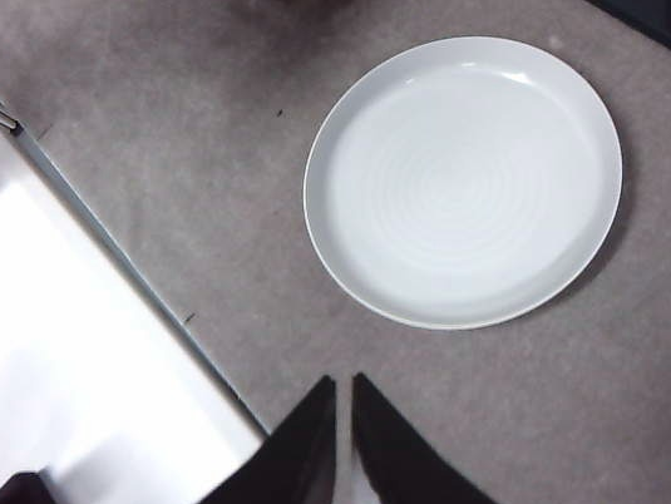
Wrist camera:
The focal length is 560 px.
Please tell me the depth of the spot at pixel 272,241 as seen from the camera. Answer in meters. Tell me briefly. From where the picture was taken, the spot at pixel 272,241 is about 0.381 meters away.
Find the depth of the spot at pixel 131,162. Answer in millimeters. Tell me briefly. The spot at pixel 131,162 has a depth from the camera of 440 millimeters.
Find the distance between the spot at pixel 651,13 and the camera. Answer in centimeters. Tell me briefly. The distance between the lens and the spot at pixel 651,13 is 33.7 centimeters.
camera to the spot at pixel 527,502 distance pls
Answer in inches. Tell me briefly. The distance between the lens and the spot at pixel 527,502 is 11.4 inches.
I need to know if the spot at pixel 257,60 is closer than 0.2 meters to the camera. no
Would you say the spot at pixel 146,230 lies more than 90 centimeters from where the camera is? no
